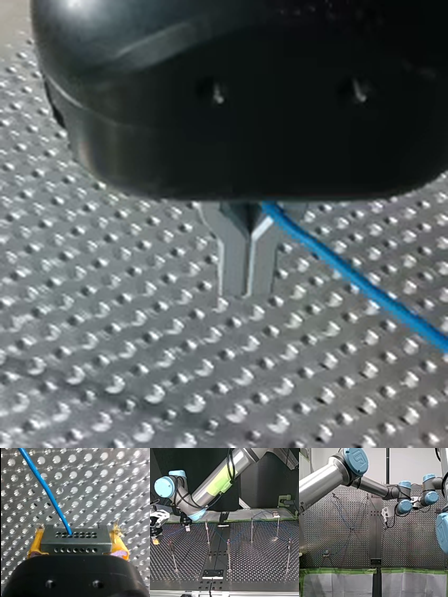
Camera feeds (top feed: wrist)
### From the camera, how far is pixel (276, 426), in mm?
305 millimetres

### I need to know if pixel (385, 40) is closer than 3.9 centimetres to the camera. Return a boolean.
False

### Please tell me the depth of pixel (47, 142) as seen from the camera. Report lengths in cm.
42.7 centimetres

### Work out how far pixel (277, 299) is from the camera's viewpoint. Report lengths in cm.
35.5 centimetres

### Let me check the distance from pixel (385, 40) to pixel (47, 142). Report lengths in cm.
37.8 centimetres

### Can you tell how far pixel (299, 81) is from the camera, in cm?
7.9 centimetres

